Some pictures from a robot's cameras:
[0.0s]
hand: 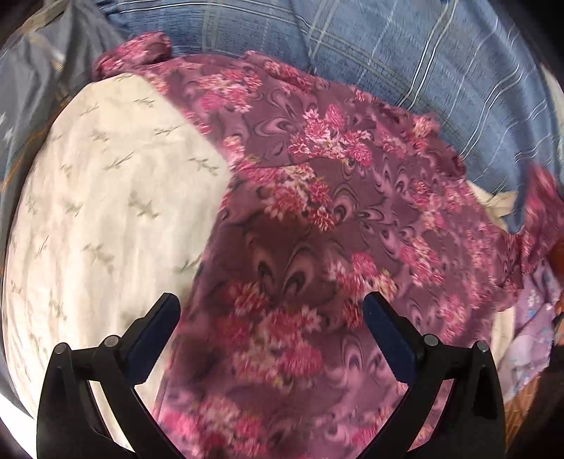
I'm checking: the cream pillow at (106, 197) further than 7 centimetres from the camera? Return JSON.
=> {"answer": true}
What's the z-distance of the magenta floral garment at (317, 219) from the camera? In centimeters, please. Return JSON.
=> {"answer_cm": 15.5}
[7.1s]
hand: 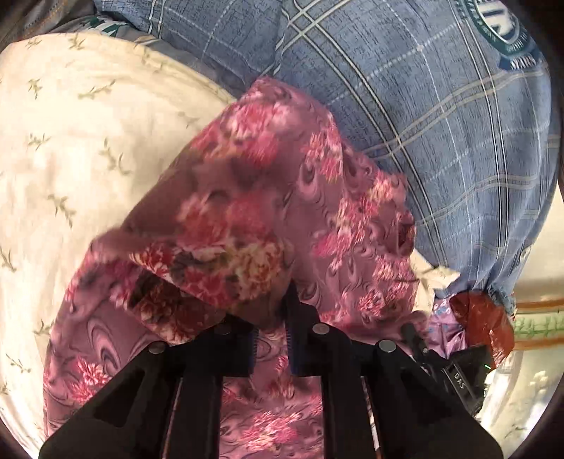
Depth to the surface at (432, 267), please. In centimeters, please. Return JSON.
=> {"answer_cm": 40.6}
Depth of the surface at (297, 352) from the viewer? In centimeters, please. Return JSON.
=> {"answer_cm": 7.0}
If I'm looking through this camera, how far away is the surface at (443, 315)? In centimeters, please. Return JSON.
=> {"answer_cm": 46.4}
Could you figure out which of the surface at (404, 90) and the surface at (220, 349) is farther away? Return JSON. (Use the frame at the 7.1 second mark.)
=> {"answer": "surface at (404, 90)"}
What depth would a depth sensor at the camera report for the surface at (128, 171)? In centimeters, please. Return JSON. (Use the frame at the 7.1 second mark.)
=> {"answer_cm": 11.2}
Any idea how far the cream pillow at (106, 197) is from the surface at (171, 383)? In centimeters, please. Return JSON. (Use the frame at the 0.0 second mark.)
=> {"answer_cm": 13.4}
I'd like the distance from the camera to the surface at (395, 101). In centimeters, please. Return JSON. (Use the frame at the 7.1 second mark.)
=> {"answer_cm": 18.0}
